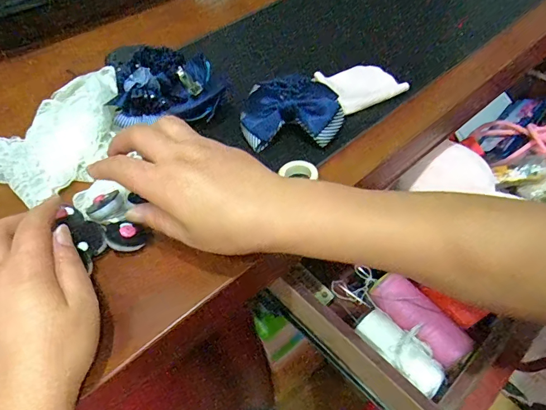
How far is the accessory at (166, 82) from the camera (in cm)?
45.5
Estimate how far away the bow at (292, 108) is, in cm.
42.0
